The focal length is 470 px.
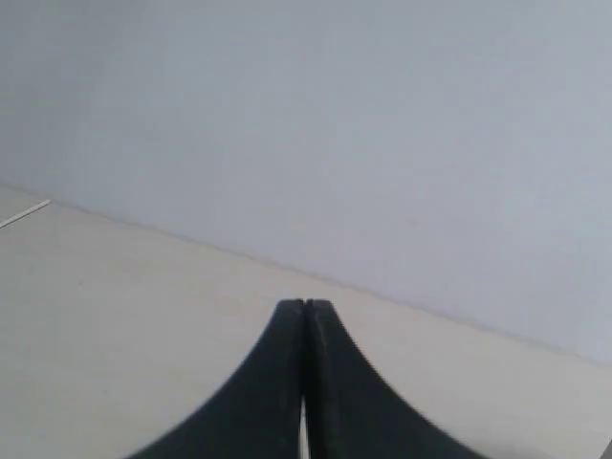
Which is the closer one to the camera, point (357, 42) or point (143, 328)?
point (143, 328)

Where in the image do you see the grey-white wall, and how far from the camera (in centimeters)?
[382,125], 61.6 centimeters

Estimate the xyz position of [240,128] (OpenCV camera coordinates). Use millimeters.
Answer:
(-86, -108, 636)

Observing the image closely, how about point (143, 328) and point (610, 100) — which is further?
point (610, 100)

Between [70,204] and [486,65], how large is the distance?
1.990 feet

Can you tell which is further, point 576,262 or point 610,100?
point 576,262

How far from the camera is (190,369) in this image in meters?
0.453

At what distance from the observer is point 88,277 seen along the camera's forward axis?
1.798 feet

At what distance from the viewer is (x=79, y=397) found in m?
0.387

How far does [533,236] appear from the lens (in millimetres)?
651

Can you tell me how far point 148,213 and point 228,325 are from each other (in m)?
0.249

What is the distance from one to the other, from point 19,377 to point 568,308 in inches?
26.81

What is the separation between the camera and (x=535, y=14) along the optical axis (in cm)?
55.2

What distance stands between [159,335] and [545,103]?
527mm

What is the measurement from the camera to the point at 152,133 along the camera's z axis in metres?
0.652

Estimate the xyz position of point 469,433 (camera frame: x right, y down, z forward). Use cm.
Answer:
(16.7, 22.8, 48.1)

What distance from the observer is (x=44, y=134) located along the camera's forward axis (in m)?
0.668

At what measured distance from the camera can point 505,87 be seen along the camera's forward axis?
0.585 meters
